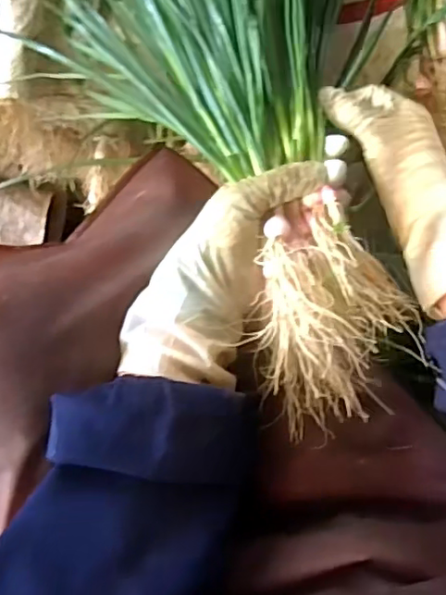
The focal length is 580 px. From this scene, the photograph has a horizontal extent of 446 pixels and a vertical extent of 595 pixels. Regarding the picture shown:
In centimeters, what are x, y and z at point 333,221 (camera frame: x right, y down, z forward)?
(7.0, -4.8, 35.8)

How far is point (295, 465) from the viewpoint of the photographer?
39.1cm

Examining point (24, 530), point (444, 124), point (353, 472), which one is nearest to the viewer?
point (24, 530)

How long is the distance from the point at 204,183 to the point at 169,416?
22.1cm

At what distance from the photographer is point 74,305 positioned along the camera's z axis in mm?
356

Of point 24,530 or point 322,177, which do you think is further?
point 322,177

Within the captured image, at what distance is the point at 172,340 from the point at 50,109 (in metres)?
0.300

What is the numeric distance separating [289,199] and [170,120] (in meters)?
0.113

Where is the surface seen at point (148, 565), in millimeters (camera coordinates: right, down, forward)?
(-36, 133, 303)

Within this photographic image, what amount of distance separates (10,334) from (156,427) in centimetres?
9.5

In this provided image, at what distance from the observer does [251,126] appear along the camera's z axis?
387 mm

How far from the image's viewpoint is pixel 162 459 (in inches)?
12.50

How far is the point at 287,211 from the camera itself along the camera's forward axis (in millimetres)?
382

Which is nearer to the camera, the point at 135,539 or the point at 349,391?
the point at 135,539

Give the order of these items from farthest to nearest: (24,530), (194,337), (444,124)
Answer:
(444,124)
(194,337)
(24,530)

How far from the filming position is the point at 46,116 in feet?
1.791

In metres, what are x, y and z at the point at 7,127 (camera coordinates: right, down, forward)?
(-0.192, -0.155, 0.548)

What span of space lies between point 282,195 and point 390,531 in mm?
238

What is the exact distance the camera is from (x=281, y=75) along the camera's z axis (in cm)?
39.6

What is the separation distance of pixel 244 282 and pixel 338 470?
0.144 m

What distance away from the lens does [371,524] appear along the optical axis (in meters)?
0.400

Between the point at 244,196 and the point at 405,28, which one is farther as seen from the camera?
the point at 405,28

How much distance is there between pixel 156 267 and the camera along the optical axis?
0.375m
